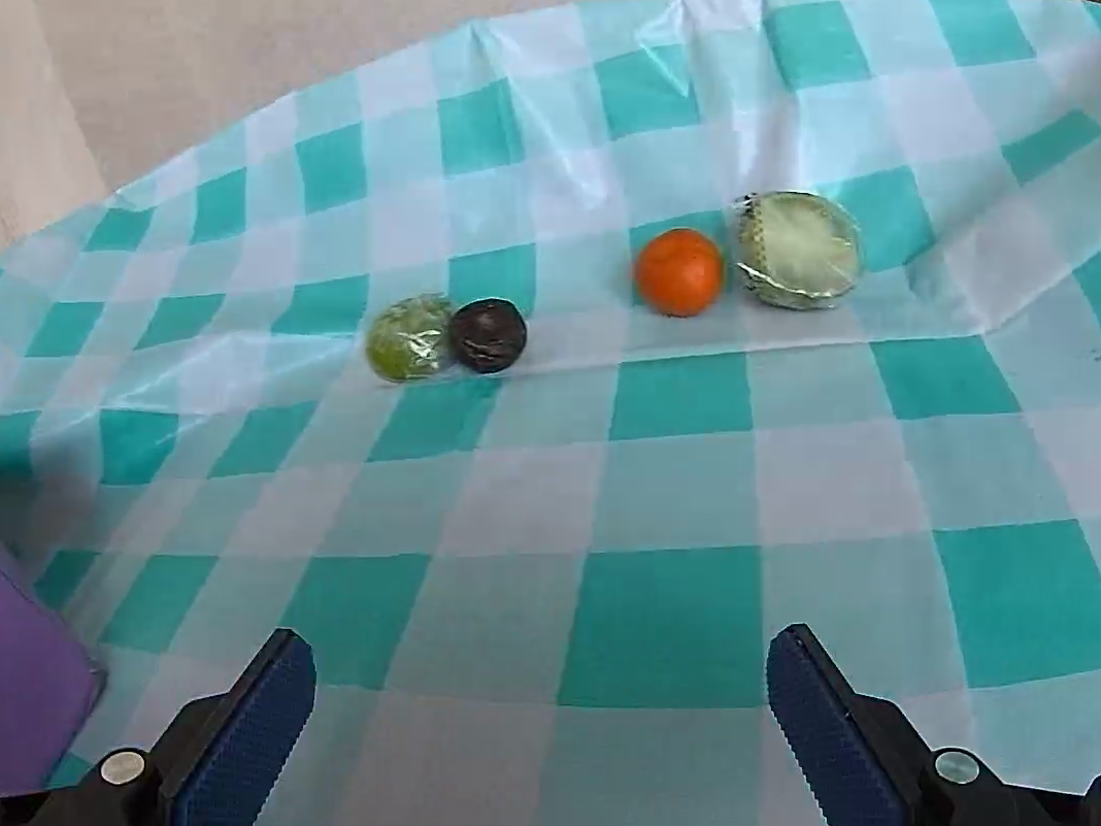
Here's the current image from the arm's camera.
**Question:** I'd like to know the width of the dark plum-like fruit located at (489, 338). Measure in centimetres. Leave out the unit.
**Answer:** 3.9

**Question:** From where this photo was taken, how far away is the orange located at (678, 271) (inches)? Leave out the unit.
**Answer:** 11.2

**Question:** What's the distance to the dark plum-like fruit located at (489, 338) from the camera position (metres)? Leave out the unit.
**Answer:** 0.303

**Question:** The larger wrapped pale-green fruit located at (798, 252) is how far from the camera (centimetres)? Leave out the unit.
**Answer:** 26.6

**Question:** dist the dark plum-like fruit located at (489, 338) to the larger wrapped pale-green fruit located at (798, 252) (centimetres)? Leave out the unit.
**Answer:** 15.4

